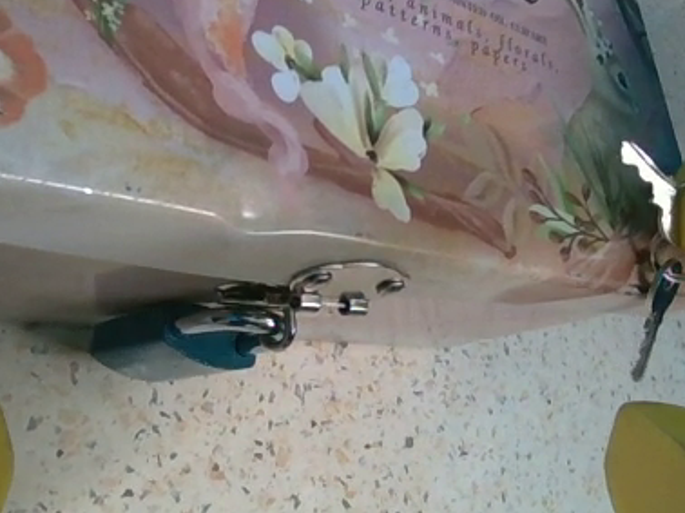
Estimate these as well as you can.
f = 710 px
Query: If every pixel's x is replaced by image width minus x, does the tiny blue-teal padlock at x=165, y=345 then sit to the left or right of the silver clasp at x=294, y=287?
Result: Right.
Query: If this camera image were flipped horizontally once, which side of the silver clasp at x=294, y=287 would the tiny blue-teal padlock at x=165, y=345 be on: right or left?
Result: Right.
